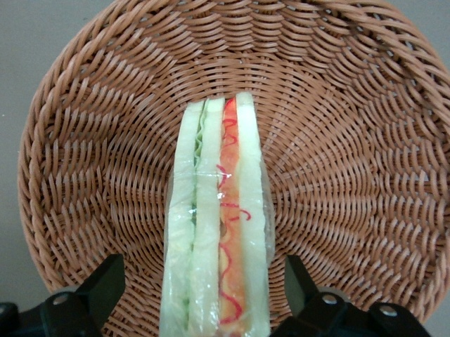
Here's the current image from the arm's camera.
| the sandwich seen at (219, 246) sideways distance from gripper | Right 0.8 centimetres. |
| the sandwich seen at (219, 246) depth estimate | 12.8 centimetres. |
